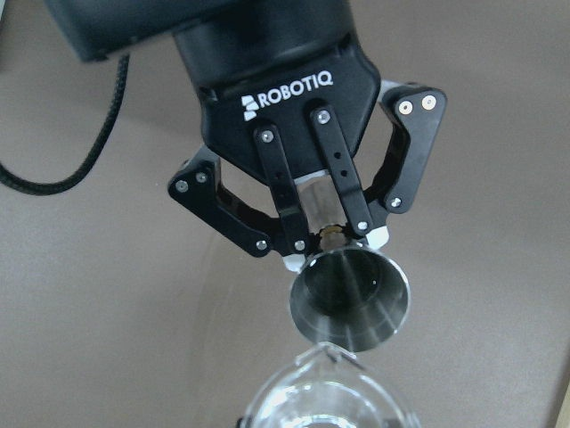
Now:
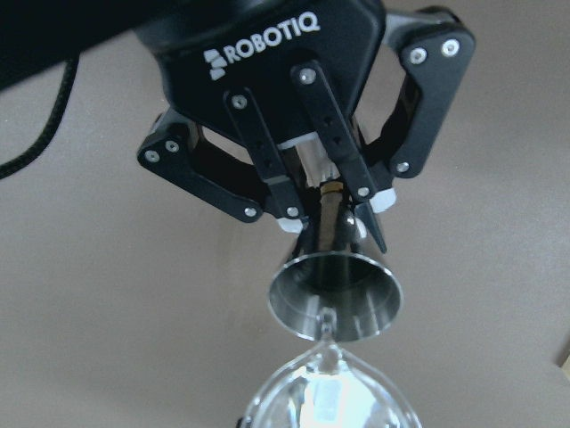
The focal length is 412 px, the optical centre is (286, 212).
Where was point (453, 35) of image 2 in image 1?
[431, 92]
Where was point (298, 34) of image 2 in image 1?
[317, 87]
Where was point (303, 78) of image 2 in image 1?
[319, 117]
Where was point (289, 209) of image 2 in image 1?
[297, 244]
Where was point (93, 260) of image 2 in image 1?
[62, 348]
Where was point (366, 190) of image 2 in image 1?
[365, 224]
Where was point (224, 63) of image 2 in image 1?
[257, 107]
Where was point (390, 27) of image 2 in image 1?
[383, 88]
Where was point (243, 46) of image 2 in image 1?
[273, 94]
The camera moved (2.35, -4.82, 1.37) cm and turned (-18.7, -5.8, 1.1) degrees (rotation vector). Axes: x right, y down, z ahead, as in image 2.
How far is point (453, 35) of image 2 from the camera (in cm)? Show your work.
In image 1: (431, 92)
Lens distortion: small
Without the rotation = (431, 92) rotated by (18.7, 5.8, -1.1) degrees = (507, -91)
Disparity in y = -91 - 35 = -126 px
Pixels from centre = -91 - 212 = -303 px
Depth = (focal length * move down - pixels from centre * move ahead) / disparity = (412 * (-4.82) - (-303) * 1.37) / (-126) = (-1985.84 - (-415.11)) / (-126) = -1570.73 / (-126) = 12.5 cm
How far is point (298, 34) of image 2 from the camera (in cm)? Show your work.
In image 1: (317, 87)
Lens distortion: small
Without the rotation = (317, 87) rotated by (18.7, 5.8, -1.1) degrees = (365, -87)
Disparity in y = -87 - 34 = -121 px
Pixels from centre = -87 - 212 = -299 px
Depth = (focal length * move down - pixels from centre * move ahead) / disparity = (412 * (-4.82) - (-299) * 1.37) / (-121) = (-1985.84 - (-409.63)) / (-121) = -1576.21 / (-121) = 13.0 cm
